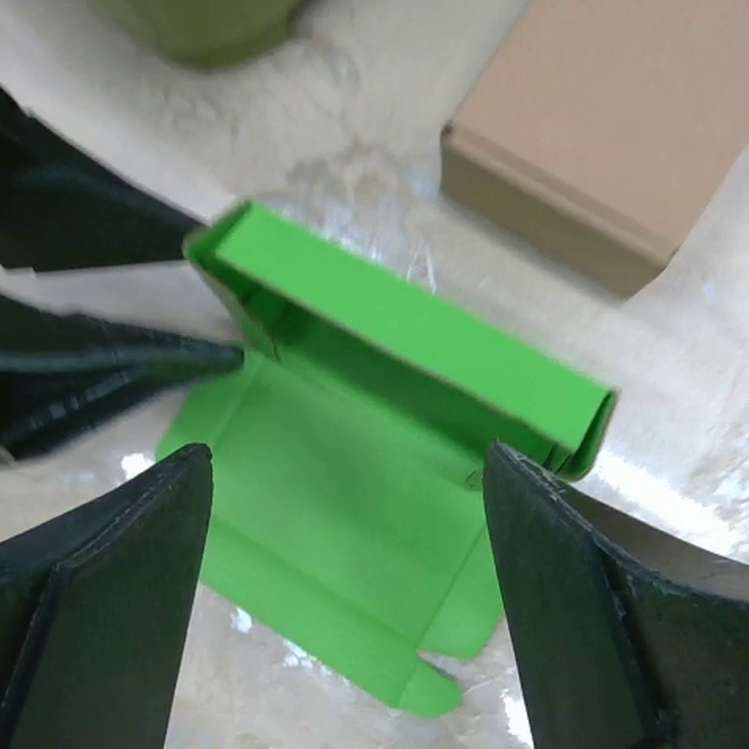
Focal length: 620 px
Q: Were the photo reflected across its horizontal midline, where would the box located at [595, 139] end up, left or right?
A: right
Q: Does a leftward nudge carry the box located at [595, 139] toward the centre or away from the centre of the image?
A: toward the centre
